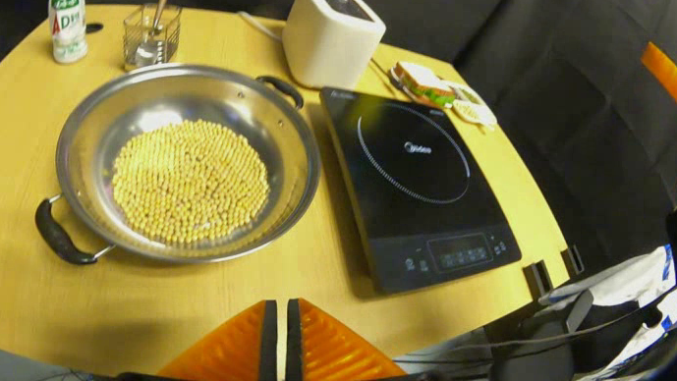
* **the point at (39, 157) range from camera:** 25.8 centimetres
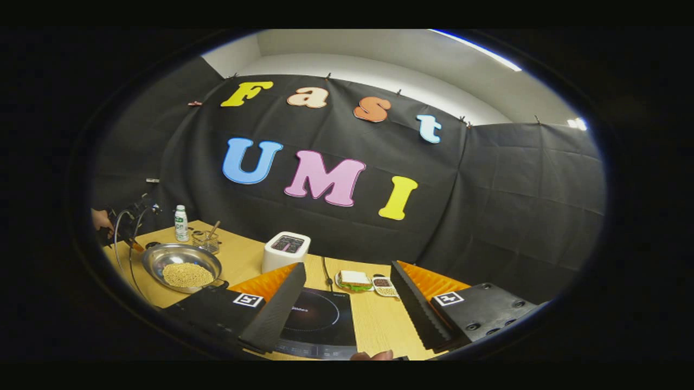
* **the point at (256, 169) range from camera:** 77.2 centimetres
